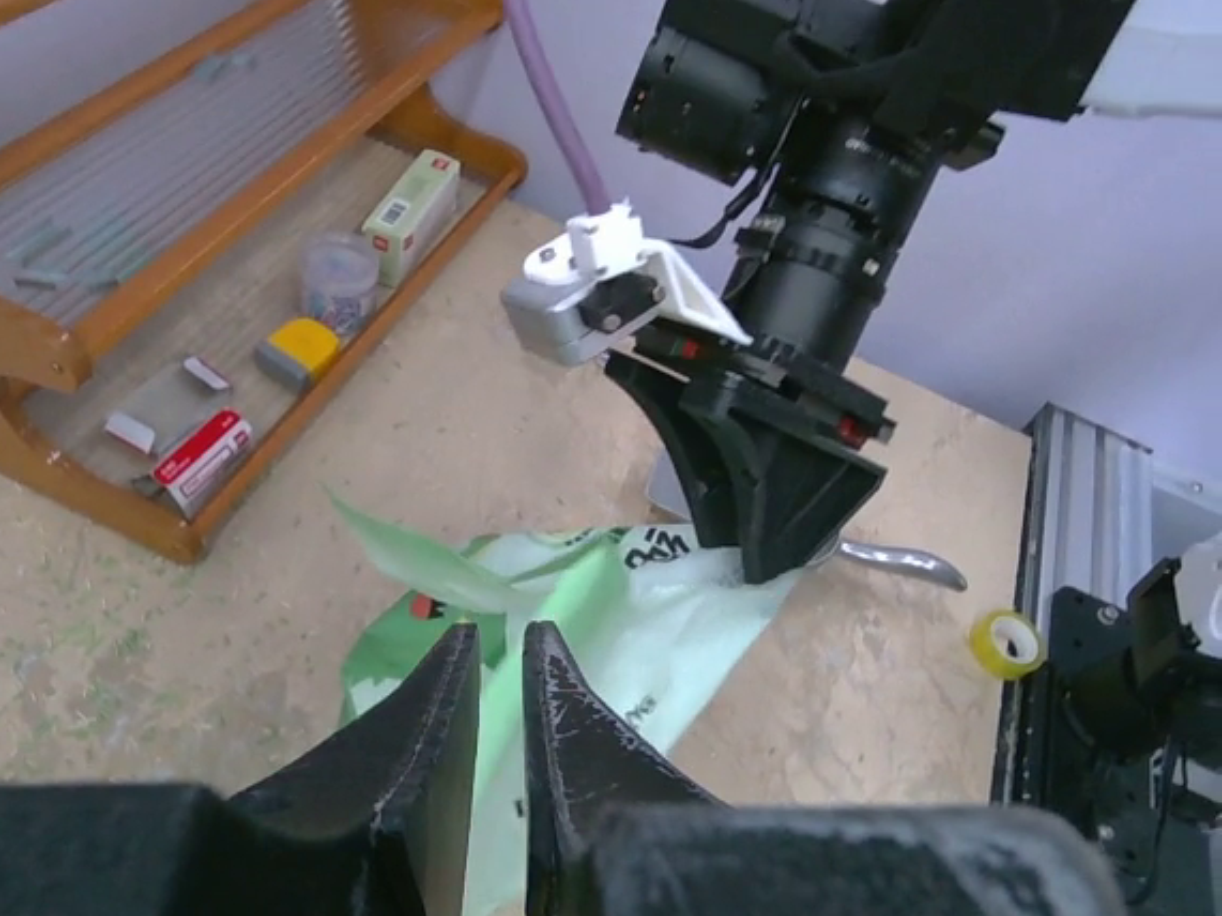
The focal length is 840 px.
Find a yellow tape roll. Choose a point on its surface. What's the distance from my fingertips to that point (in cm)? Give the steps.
Where the fingertips would meet: pixel (501, 639), depth ≈ 14.8 cm
Yellow tape roll: pixel (1004, 643), depth ≈ 60.3 cm
Forward = object depth - fingertip depth = 60.3 - 14.8 = 45.5 cm
Right of the fingertips ≈ 34.2 cm
Down from the fingertips ≈ 8.0 cm
Total distance = √(forward² + right² + down²) = √(45.5² + 34.2² + 8.0²) = 57.5 cm
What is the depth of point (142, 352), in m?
0.604
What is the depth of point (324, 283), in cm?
61.3
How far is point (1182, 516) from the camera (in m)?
0.703
